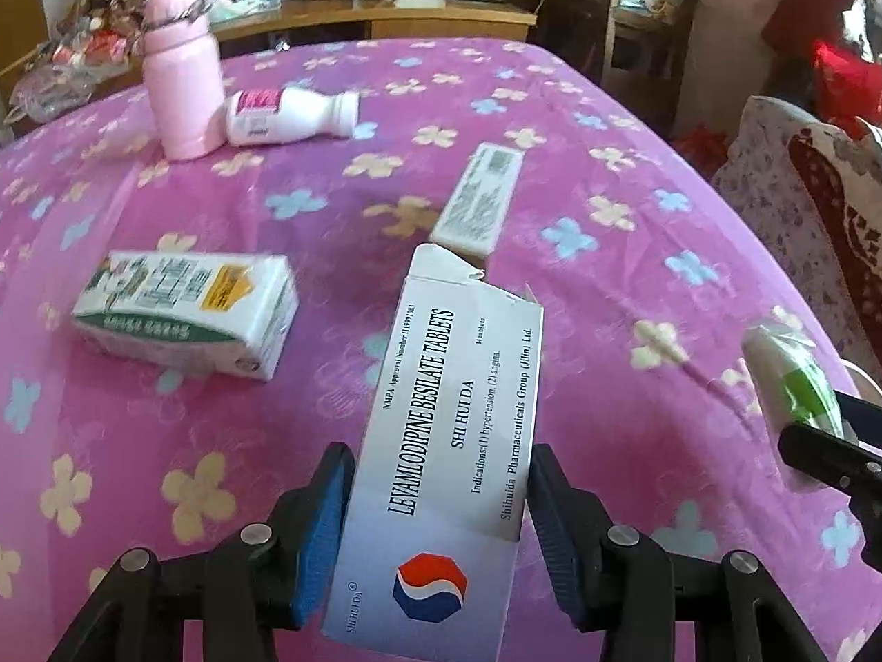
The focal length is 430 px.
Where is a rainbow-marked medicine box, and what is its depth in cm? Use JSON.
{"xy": [423, 577], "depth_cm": 9.4}
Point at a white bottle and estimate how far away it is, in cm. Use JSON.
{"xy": [258, 116], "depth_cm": 27.9}
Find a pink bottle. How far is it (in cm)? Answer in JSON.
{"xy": [181, 69], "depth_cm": 23.5}
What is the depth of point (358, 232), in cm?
25.0
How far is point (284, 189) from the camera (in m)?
0.274
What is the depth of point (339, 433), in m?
0.175
